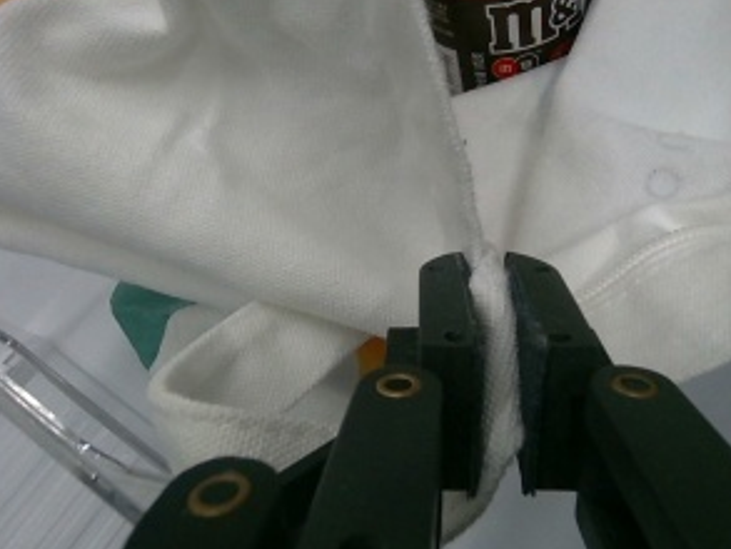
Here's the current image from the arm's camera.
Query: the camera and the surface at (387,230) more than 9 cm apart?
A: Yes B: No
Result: A
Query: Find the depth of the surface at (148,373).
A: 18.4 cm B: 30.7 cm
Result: A
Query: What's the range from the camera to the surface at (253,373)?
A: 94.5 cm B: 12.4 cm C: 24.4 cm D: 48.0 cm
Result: B
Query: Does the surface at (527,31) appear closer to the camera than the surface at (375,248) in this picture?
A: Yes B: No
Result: B
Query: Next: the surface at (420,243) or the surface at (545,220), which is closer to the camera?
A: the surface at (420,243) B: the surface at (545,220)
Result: A
